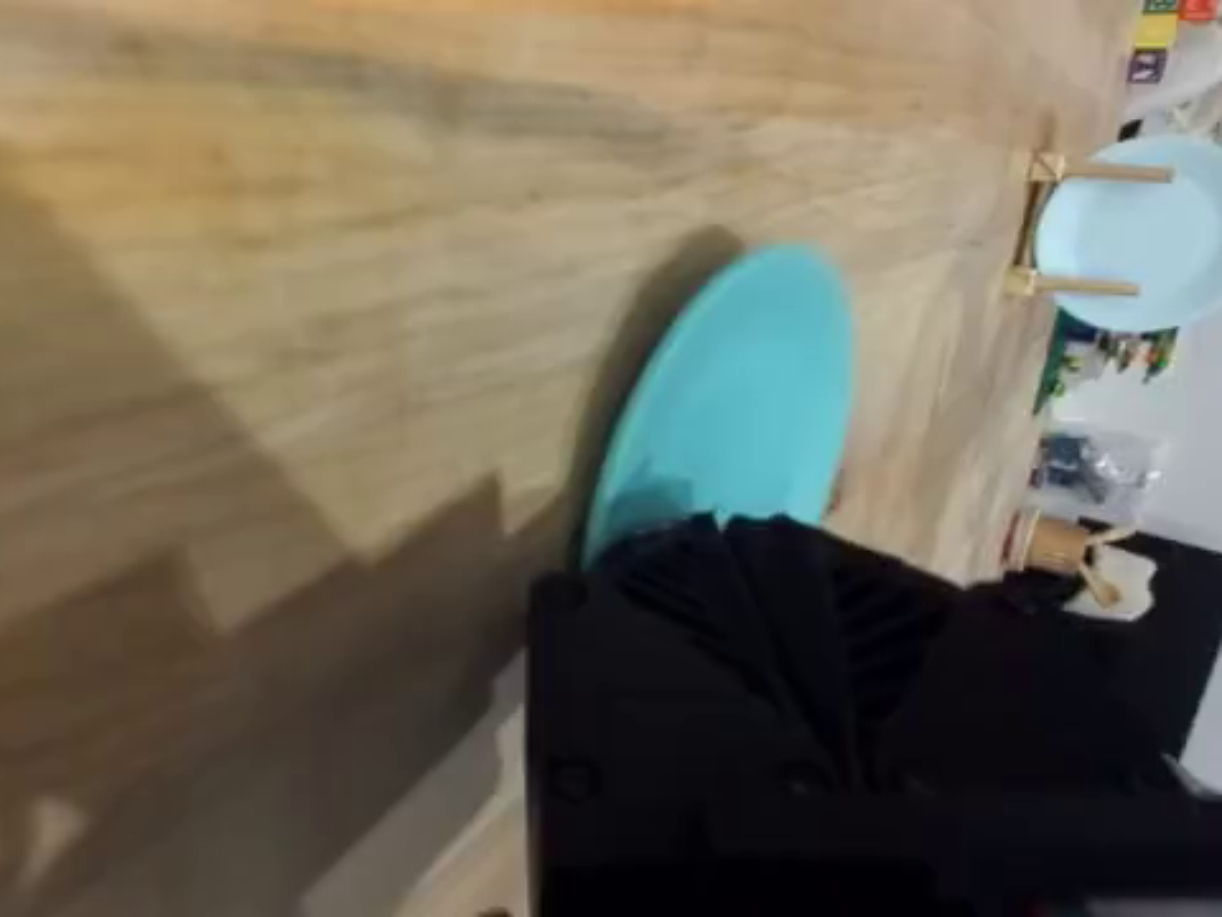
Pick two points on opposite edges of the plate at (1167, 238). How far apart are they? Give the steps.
Actual size ≈ 11.2 cm
Edge pixels: (1137, 141), (1164, 328)
Size in the image = √((1164 − 1137)² + (328 − 141)²) = 189 px
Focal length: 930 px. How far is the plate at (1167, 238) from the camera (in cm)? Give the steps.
Depth = focal length × actual size / size in the image = 930 × 11.2 / 189 = 55.1 cm
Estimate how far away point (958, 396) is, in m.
0.54
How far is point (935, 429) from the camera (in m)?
0.51
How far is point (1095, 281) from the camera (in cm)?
56.5
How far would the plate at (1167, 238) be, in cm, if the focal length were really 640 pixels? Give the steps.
Depth = focal length × actual size / size in the image = 640 × 11.2 / 189 = 37.9 cm
